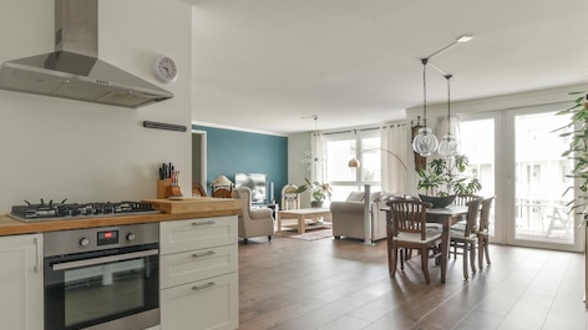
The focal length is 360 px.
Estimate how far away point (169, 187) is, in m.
2.428
